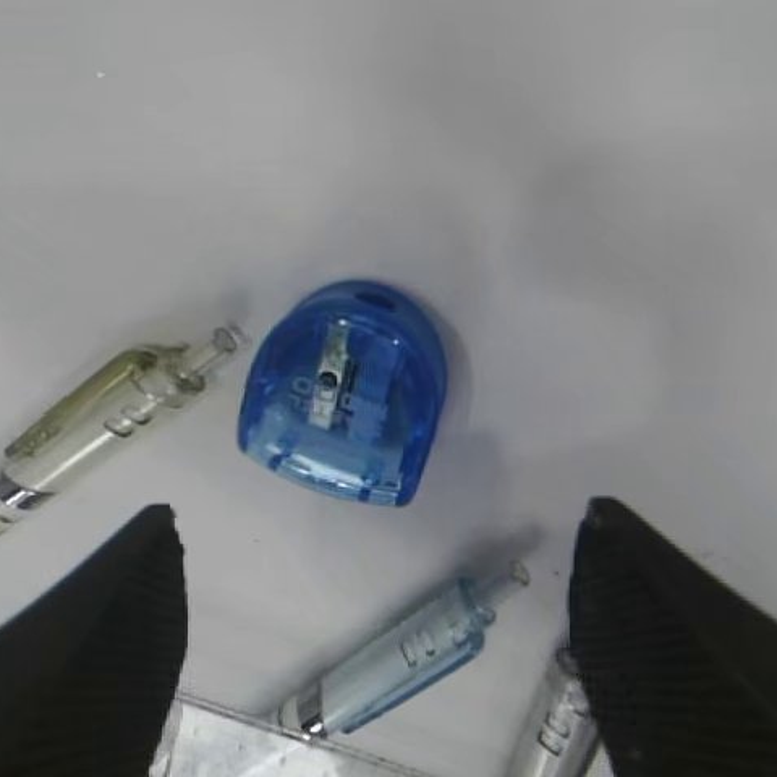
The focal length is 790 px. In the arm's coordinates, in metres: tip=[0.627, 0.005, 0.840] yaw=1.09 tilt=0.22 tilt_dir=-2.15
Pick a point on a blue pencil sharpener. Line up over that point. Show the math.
Blue pencil sharpener: pixel (342, 395)
Where the gripper would land: (402, 435)
Error right in the picture ≈ -0.011 m
Error up in the picture ≈ 0.007 m
Picture right, in the arm's axes = (cos(yaw), sin(yaw)) = (cos(1.09), sin(1.09)) = (0.462, 0.887)
Picture up, in the arm's axes = (-sin(yaw), cos(yaw)) = (-0.887, 0.462)
Move = error right × picture right + error up × picture up = -0.011 × (0.462, 0.887) + 0.007 × (-0.887, 0.462) = (-0.011, -0.007) m
Target = tip + move = (0.627, 0.005) + (-0.011, -0.007) = (0.616, -0.002) m
Distance to move = √((-0.011)² + (-0.007)²) = 0.013 m
Already lined up (within 0.02 m)? 0.013 < 0.02, so yes
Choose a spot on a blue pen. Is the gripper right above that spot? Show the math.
Blue pen: pixel (400, 654)
Where the gripper would land: (402, 435)
Error right in the picture ≈ 0.001 m
Error up in the picture ≈ -0.054 m
Picture right, in the arm's axes = (cos(yaw), sin(yaw)) = (cos(1.09), sin(1.09)) = (0.462, 0.887)
Picture up, in the arm's axes = (-sin(yaw), cos(yaw)) = (-0.887, 0.462)
Move = error right × picture right + error up × picture up = 0.001 × (0.462, 0.887) + (-0.054) × (-0.887, 0.462) = (0.048, -0.024) m
Target = tip + move = (0.627, 0.005) + (0.048, -0.024) = (0.675, -0.019) m
Distance to move = √(0.048² + (-0.024)²) = 0.054 m
Lined up (within 0.02 m)? 0.054 ≥ 0.02, so no
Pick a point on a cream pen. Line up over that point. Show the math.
Cream pen: pixel (55, 470)
Where the gripper would land: (402, 435)
Error right in the picture ≈ -0.074 m
Error up in the picture ≈ -0.017 m
Picture right, in the arm's axes = (cos(yaw), sin(yaw)) = (cos(1.09), sin(1.09)) = (0.462, 0.887)
Picture up, in the arm's axes = (-sin(yaw), cos(yaw)) = (-0.887, 0.462)
Move = error right × picture right + error up × picture up = -0.074 × (0.462, 0.887) + (-0.017) × (-0.887, 0.462) = (-0.019, -0.073) m
Target = tip + move = (0.627, 0.005) + (-0.019, -0.073) = (0.608, -0.068) m
Distance to move = √((-0.019)² + (-0.073)²) = 0.075 m
Already lined up (within 0.02 m)? 0.075 ≥ 0.02, so no
